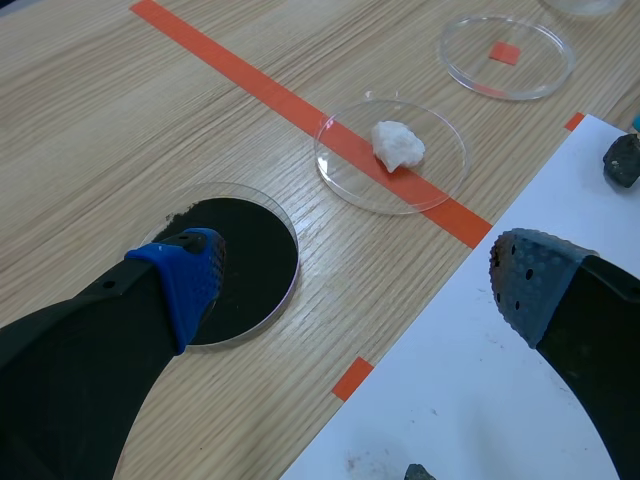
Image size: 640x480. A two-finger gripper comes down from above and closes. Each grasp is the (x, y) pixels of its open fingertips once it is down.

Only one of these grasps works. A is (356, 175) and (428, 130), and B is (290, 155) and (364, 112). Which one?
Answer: A

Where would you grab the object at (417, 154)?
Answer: [[359, 165], [428, 136]]

